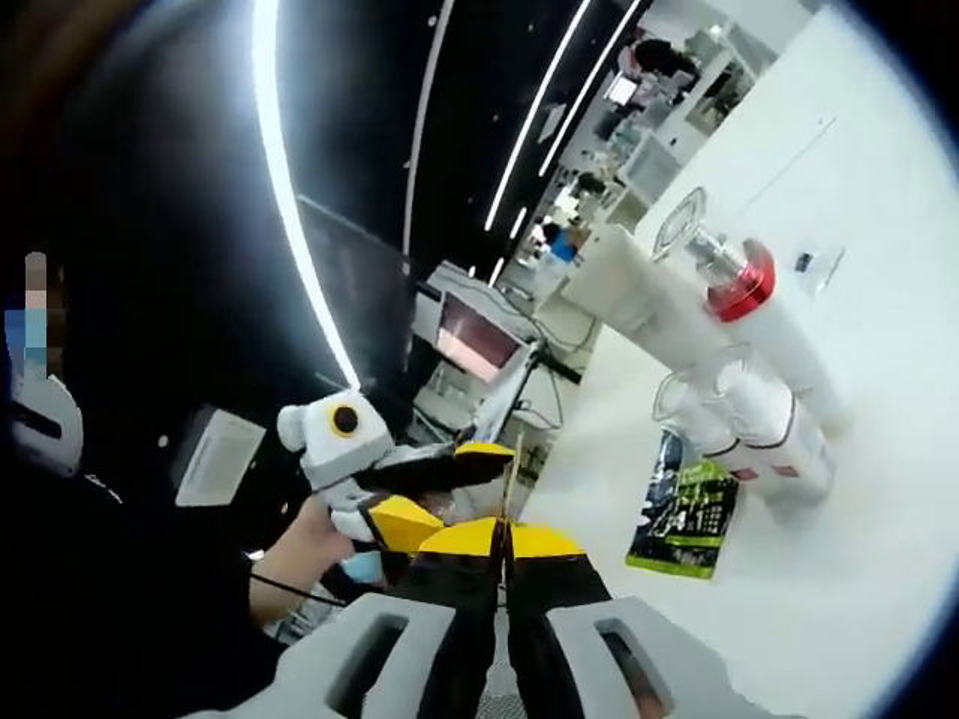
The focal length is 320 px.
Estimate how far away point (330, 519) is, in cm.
22.1
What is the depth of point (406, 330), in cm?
82.4
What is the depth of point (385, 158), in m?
2.38
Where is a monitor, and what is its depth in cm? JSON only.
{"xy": [471, 340], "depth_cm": 83.3}
